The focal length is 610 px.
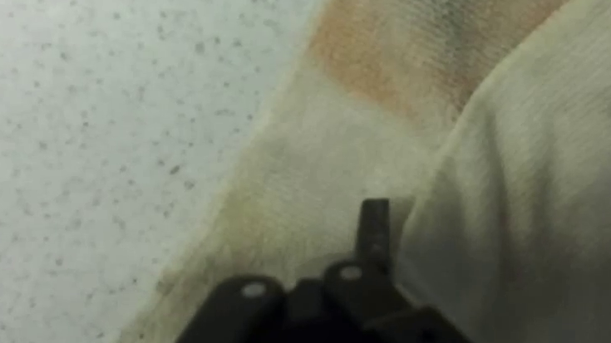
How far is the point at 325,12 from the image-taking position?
0.168m

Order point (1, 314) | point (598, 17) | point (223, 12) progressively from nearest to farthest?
point (598, 17), point (223, 12), point (1, 314)

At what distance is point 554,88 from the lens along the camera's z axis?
156 millimetres

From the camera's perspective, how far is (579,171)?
0.159 m

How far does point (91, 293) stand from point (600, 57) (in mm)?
160

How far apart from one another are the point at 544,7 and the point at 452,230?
67 mm

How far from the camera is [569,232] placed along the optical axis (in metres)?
0.164

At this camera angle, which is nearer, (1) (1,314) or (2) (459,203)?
(2) (459,203)

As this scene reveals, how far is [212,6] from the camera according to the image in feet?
0.566

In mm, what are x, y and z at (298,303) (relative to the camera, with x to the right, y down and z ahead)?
(-1, 26, 122)

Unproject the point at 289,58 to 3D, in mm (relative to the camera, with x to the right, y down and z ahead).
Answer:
(-4, -32, 172)

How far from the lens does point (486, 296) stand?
6.66 inches

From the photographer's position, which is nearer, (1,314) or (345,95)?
(345,95)

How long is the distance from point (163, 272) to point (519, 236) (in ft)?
0.341

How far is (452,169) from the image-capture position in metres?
0.165

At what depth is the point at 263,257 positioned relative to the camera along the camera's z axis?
18.3 cm

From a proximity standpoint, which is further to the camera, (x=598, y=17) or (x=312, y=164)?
(x=312, y=164)

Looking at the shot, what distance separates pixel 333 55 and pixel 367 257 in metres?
0.065

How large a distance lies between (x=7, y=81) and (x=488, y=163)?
137mm

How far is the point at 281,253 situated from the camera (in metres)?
0.182

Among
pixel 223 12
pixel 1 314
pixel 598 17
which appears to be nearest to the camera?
pixel 598 17

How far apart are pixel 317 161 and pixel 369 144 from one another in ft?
0.051

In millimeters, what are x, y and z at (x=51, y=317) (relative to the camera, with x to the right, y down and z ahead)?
(-74, 43, 196)
